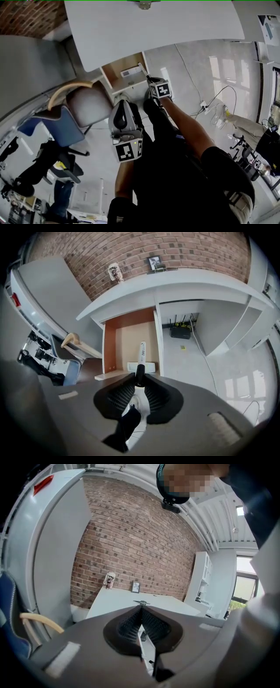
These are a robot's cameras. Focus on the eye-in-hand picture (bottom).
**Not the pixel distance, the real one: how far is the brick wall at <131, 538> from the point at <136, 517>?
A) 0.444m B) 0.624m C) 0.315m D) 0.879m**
C

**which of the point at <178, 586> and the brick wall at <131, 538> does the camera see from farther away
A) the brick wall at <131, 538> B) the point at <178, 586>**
B

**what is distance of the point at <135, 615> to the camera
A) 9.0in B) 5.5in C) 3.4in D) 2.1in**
C

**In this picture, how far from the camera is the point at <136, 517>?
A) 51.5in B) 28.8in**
B

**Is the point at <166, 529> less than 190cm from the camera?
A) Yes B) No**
A

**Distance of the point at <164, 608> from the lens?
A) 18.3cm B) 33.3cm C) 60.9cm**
C

